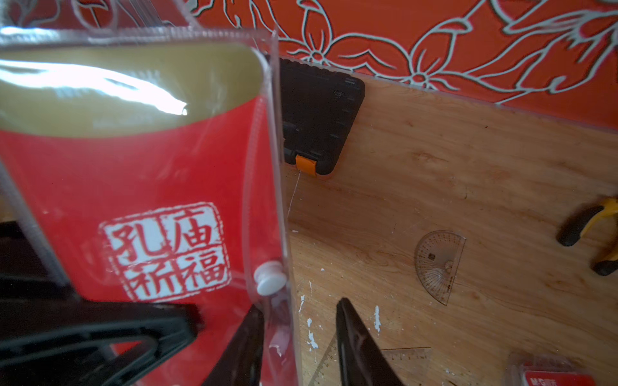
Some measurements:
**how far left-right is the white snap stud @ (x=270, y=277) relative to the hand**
Maybe 13mm to the left.

